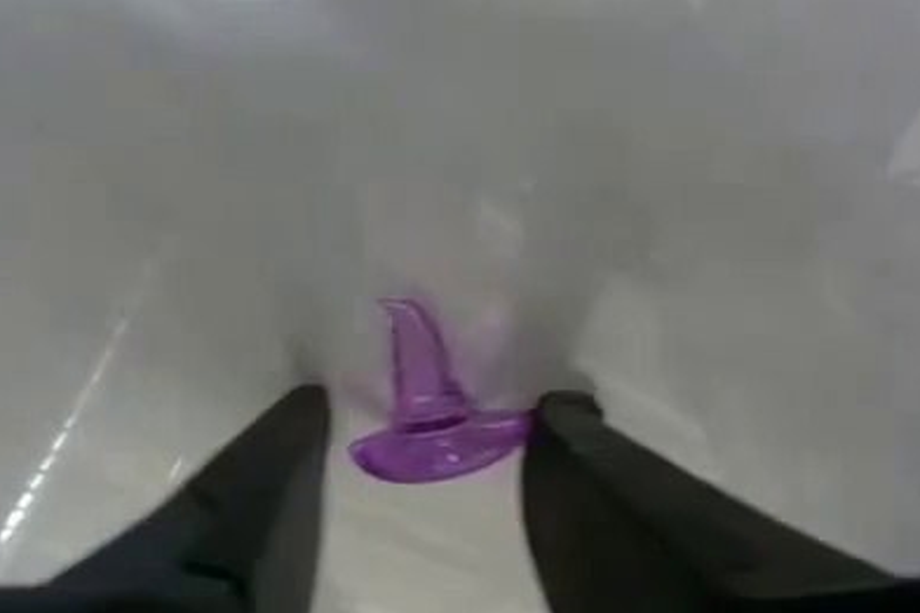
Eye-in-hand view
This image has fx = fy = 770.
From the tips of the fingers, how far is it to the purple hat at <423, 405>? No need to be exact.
My estimate: 1 cm.
